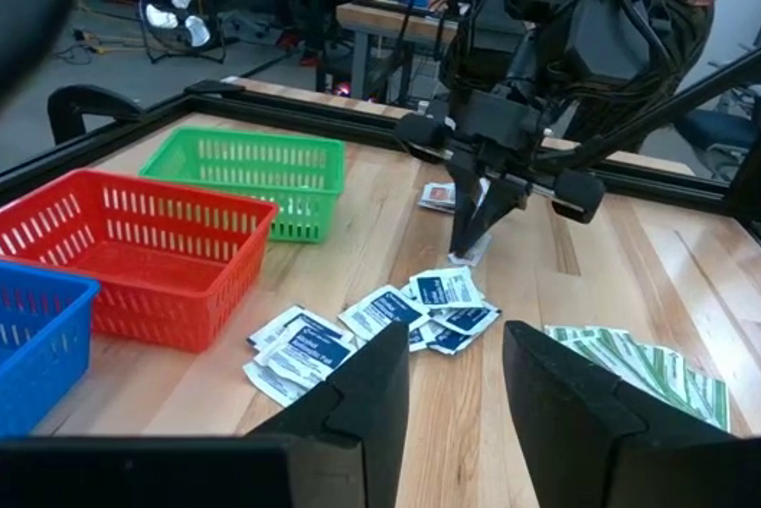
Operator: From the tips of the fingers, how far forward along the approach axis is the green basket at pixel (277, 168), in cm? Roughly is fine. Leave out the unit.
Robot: 37
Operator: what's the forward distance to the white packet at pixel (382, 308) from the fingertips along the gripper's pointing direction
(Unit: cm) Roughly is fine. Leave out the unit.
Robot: 21
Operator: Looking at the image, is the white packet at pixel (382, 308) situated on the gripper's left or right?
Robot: left
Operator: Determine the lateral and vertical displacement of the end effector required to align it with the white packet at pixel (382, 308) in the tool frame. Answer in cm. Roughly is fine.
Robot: left 4 / down 9
